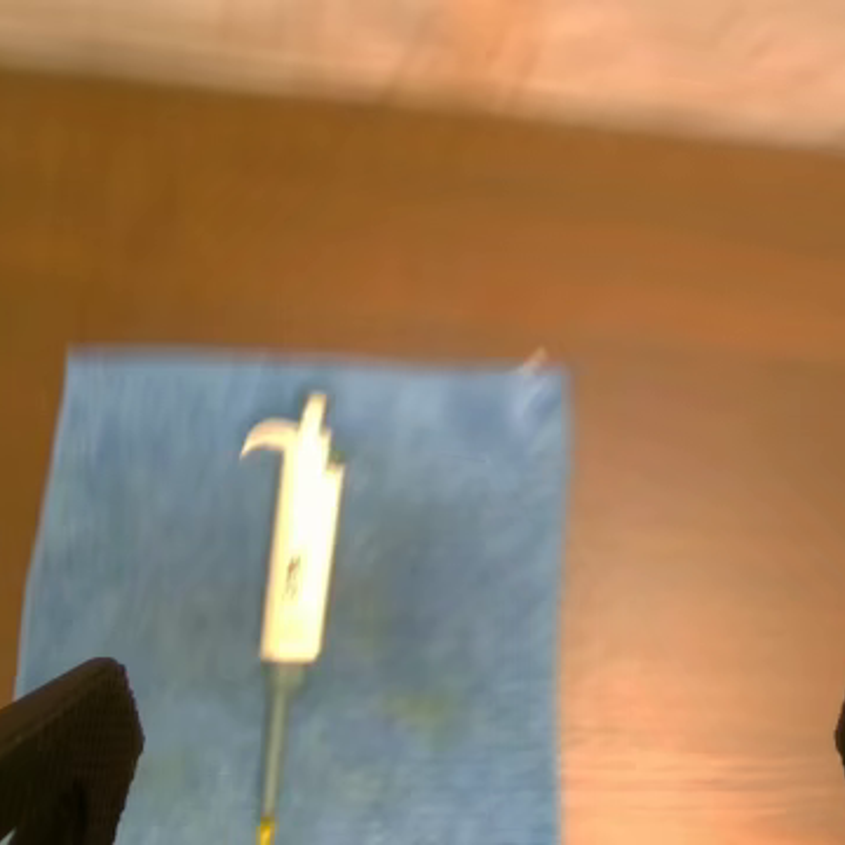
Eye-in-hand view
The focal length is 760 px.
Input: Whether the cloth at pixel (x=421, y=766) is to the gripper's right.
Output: No.
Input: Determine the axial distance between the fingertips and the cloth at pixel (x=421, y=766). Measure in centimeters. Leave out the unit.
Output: 19.6
